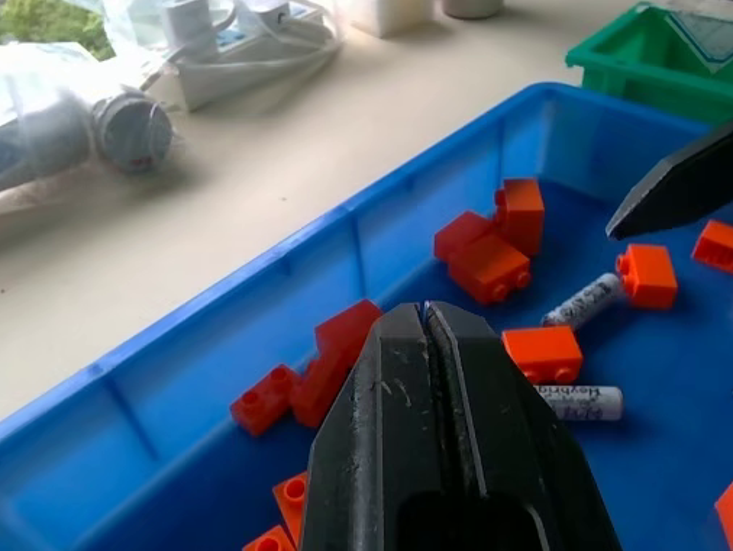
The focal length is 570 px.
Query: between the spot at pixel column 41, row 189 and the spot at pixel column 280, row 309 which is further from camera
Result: the spot at pixel column 41, row 189
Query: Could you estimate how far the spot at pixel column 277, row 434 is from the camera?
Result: approximately 223 mm
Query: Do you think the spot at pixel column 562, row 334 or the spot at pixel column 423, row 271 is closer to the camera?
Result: the spot at pixel column 562, row 334
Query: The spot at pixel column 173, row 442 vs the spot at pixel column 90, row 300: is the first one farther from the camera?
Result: no
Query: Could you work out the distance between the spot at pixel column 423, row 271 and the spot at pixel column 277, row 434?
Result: approximately 109 mm
